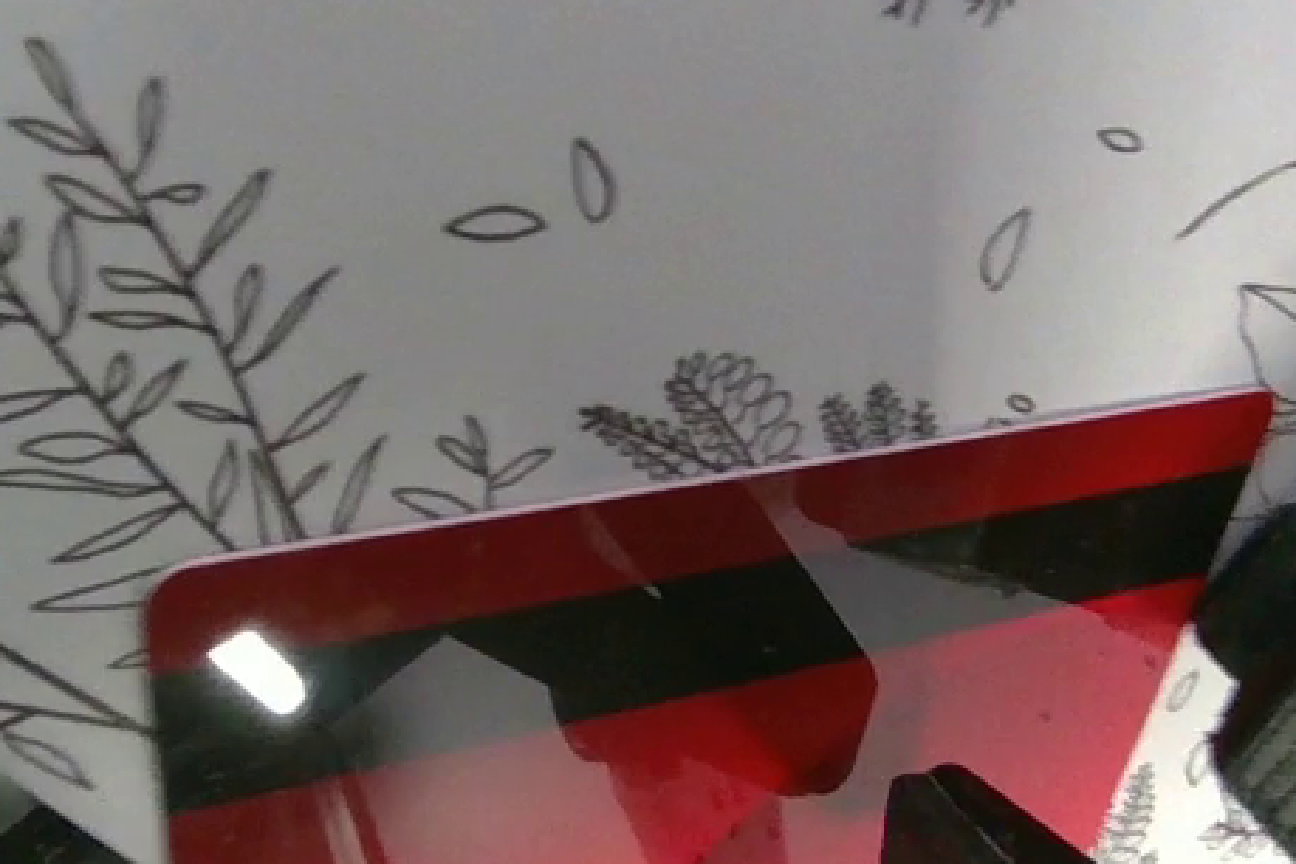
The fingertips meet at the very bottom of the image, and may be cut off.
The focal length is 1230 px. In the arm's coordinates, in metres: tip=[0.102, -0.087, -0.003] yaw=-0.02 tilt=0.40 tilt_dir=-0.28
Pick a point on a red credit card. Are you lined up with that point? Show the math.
Red credit card: at (546, 729)
Going straight down, the gripper lands at: (537, 831)
Gap right in the picture ~ -0.001 m
Gap up in the picture ~ 0.016 m
Picture right, in the arm's axes = (cos(yaw), sin(yaw)) = (cos(-0.02), sin(-0.02)) = (1.000, -0.020)
Picture up, in the arm's axes = (-sin(yaw), cos(yaw)) = (0.020, 1.000)
Move = gap right * picture right + gap up * picture up = -0.001 * (1.000, -0.020) + 0.016 * (0.020, 1.000) = (-0.001, 0.016) m
Goal = tip + move = (0.102, -0.087) + (-0.001, 0.016) = (0.101, -0.071) m
Length of the move = sqrt((-0.001)**2 + 0.016**2) = 0.016 m
Lined up (within 0.02 m)? 0.016 < 0.02, so yes
